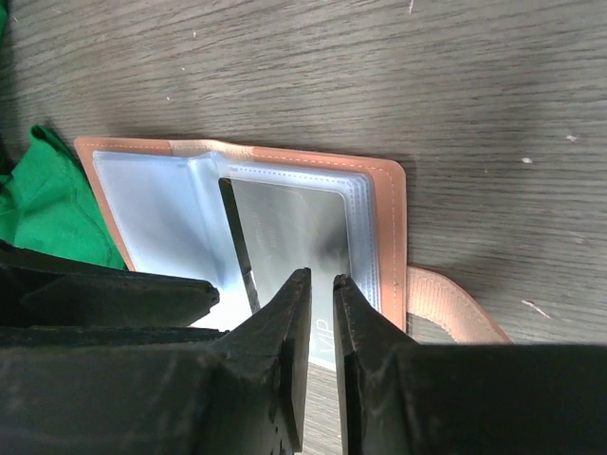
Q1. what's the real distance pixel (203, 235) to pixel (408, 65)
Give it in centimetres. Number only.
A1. 11

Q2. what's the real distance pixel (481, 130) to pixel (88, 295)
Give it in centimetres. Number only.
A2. 15

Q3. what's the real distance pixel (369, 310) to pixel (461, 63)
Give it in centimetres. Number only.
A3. 7

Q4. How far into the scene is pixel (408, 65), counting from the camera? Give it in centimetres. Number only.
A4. 11

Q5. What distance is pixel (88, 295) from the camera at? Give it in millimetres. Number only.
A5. 164

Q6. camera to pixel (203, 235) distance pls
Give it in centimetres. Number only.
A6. 19

